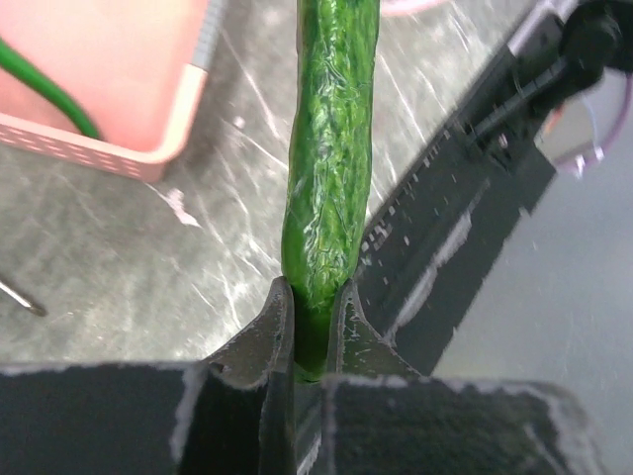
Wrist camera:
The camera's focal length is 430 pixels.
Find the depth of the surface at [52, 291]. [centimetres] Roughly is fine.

About 29 centimetres from the camera.

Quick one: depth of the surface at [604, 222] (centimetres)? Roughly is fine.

Estimated at 46 centimetres.

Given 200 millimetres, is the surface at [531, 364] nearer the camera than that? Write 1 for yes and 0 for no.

0

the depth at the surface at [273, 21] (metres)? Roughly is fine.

About 0.37 metres from the camera.

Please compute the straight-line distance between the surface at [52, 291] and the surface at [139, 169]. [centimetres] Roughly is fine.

Best guess: 10 centimetres.

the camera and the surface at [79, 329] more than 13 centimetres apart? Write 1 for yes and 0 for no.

1

